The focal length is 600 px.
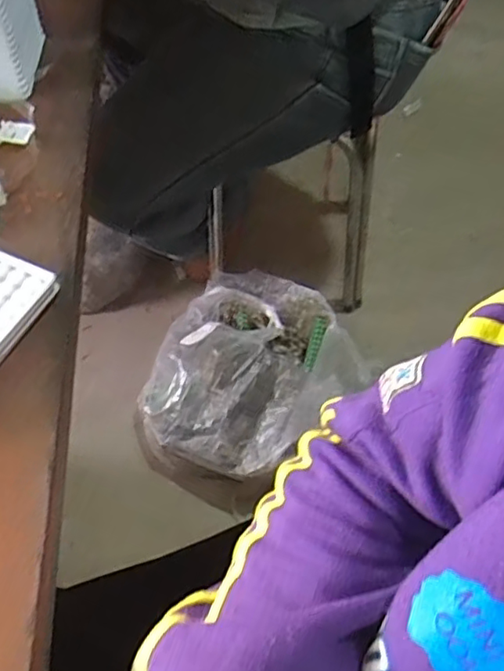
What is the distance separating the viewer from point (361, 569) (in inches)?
10.11

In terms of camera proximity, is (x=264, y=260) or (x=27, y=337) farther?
(x=264, y=260)

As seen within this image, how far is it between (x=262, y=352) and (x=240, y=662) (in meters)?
0.756

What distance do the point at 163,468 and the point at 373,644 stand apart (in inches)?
34.83

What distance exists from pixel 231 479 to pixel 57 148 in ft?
2.205

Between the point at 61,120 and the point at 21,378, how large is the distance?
257mm

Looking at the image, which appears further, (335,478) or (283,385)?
(283,385)

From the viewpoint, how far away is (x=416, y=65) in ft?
2.596

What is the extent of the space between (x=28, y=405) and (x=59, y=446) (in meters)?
0.034

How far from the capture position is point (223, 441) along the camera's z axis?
3.214ft

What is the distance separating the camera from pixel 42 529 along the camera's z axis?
1.129 ft

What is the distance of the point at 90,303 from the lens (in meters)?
1.256

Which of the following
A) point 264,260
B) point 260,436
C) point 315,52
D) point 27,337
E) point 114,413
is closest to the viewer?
point 27,337

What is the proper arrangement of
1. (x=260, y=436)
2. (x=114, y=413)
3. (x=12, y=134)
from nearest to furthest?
(x=12, y=134), (x=260, y=436), (x=114, y=413)

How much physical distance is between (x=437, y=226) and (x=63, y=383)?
1.121 metres

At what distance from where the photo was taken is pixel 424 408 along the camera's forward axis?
0.262m

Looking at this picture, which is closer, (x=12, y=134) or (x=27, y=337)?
(x=27, y=337)

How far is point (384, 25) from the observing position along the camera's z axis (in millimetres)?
743

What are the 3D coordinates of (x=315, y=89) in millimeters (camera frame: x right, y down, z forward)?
(73, -290, 755)

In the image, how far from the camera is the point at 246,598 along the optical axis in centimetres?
26.0

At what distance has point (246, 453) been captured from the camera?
3.115 feet

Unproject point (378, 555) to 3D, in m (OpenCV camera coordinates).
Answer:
(0.056, 0.098, 0.261)

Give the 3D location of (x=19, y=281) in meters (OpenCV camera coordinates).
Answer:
(-0.168, -0.038, 0.429)
